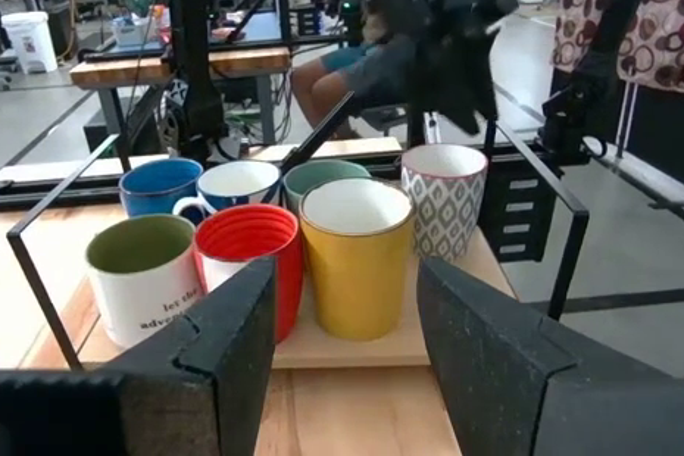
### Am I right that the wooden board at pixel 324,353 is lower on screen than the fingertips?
Yes.

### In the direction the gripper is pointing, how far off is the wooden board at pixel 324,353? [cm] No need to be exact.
Roughly 24 centimeters ahead of the tips.

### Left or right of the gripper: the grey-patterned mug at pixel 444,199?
It's right for the grey-patterned mug at pixel 444,199.

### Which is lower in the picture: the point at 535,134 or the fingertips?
In the picture, the fingertips appear lower than the point at 535,134.

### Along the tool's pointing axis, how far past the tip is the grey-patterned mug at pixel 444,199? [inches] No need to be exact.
I'd say 13 inches.

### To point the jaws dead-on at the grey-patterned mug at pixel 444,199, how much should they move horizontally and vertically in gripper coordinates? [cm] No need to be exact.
Move the gripper 12 centimeters right and 11 centimeters down.

